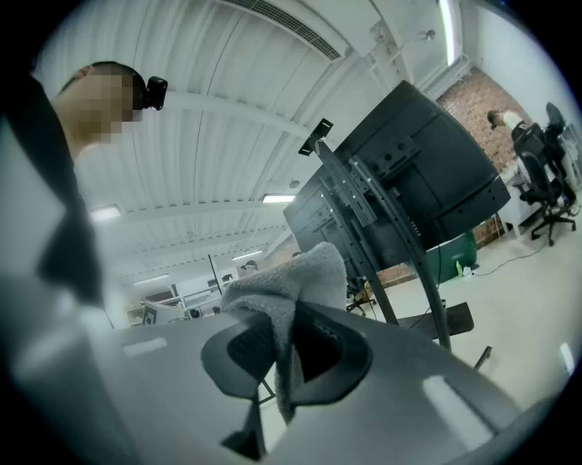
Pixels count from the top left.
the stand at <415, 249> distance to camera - 0.384 m
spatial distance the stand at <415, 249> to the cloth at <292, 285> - 0.519 m
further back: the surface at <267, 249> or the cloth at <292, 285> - the surface at <267, 249>
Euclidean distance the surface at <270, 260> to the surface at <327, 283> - 5.529 m
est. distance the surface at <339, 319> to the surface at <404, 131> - 0.748 m
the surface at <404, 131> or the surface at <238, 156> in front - the surface at <404, 131>
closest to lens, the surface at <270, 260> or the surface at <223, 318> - the surface at <223, 318>
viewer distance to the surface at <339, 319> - 0.070 m
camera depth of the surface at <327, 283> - 0.106 m
